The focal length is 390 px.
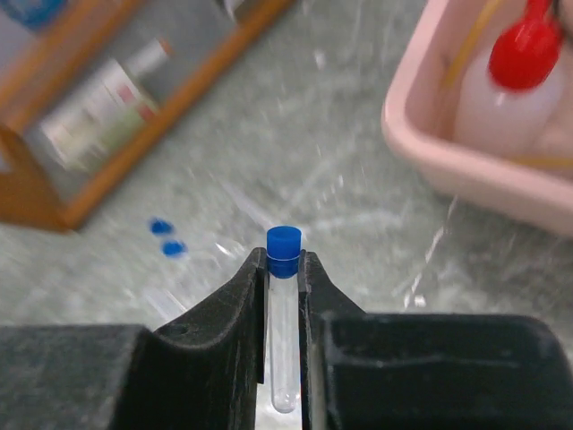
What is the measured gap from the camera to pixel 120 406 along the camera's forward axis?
0.116ft

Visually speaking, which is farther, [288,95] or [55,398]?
[288,95]

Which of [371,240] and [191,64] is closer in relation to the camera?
[371,240]

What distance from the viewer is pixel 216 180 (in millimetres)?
411

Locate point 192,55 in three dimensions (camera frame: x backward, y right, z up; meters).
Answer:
(-0.453, -0.109, 0.185)

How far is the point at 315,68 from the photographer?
1.318 feet

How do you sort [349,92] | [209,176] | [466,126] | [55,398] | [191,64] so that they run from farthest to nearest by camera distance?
[191,64], [209,176], [349,92], [466,126], [55,398]

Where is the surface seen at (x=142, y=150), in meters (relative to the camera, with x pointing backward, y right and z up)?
(-0.431, -0.157, 0.071)

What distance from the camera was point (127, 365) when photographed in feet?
0.120

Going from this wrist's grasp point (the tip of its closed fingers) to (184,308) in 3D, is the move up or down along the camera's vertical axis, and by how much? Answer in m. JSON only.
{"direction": "down", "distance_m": 0.075}

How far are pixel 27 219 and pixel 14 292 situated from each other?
0.132 meters

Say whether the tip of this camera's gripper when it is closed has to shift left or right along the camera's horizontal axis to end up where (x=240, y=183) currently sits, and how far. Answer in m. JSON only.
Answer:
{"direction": "left", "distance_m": 0.047}

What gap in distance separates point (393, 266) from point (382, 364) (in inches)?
12.45

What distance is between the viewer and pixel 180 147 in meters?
0.435

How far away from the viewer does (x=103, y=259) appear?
436 mm

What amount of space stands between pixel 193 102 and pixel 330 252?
0.768 ft

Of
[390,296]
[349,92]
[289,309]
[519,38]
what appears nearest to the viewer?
[289,309]

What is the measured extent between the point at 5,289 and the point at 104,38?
0.330 meters

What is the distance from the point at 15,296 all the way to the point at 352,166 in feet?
1.375

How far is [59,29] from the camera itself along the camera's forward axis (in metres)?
0.303

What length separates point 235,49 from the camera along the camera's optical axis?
1.357ft

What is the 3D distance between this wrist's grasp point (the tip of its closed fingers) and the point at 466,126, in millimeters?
188

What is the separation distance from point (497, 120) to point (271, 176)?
0.213 meters

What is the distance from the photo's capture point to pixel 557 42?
195 mm

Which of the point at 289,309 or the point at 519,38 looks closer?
the point at 289,309

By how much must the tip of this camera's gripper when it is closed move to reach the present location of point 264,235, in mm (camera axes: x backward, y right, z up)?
(-230, -22, -2)

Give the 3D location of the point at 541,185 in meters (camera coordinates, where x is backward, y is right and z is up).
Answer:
(-0.180, 0.122, 0.014)
